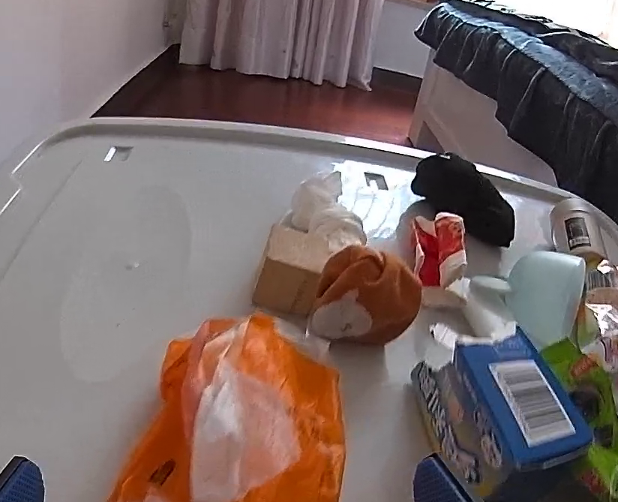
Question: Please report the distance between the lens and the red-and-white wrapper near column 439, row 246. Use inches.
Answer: 12 inches.

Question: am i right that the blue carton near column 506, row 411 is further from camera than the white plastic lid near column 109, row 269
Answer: No

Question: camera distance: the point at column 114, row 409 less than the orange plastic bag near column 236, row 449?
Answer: No

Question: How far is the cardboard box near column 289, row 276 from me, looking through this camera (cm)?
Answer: Estimated at 25 centimetres.

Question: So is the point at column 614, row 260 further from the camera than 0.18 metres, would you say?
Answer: Yes

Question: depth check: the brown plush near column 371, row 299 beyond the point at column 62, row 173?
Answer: No

